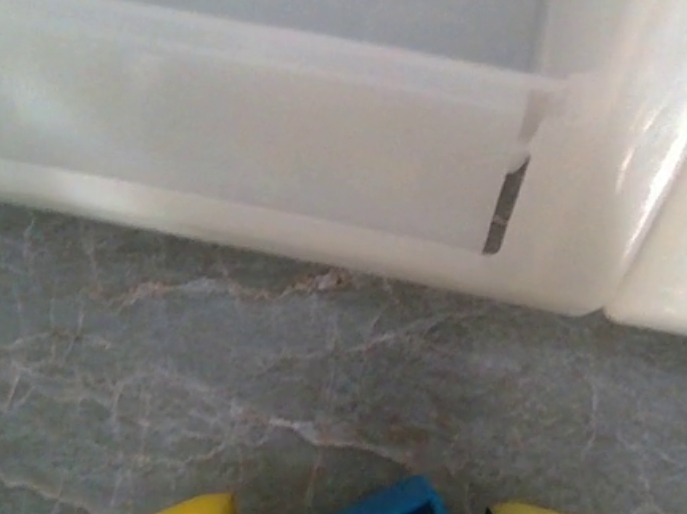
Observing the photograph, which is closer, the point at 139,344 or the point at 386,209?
the point at 386,209

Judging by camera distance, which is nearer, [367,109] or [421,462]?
[367,109]

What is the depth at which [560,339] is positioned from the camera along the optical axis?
0.104m

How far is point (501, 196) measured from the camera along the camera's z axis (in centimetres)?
6.9

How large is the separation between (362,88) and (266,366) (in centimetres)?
5.6

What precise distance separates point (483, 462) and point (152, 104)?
0.074 m

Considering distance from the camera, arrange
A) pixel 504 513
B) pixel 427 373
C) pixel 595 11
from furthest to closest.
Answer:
1. pixel 427 373
2. pixel 504 513
3. pixel 595 11

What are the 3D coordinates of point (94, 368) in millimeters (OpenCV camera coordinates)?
(-43, 19, 108)

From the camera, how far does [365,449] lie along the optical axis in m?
0.103

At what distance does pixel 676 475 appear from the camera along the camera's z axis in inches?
3.87

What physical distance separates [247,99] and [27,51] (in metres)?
0.025

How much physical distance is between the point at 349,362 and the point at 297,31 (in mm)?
59

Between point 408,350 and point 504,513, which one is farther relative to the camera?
point 408,350

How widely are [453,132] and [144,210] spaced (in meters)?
0.039

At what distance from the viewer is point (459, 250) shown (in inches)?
2.90

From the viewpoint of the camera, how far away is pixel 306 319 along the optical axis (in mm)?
107

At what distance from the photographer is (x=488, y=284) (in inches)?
2.96

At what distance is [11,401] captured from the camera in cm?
10.8

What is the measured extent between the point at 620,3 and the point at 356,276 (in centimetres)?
6.3

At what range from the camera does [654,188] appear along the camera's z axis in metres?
0.063

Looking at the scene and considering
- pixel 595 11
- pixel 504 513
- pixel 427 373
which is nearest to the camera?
pixel 595 11

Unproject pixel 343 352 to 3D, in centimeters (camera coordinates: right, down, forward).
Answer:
(0.0, 1.6, 10.6)

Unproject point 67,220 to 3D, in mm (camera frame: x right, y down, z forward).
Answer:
(-49, -6, 113)
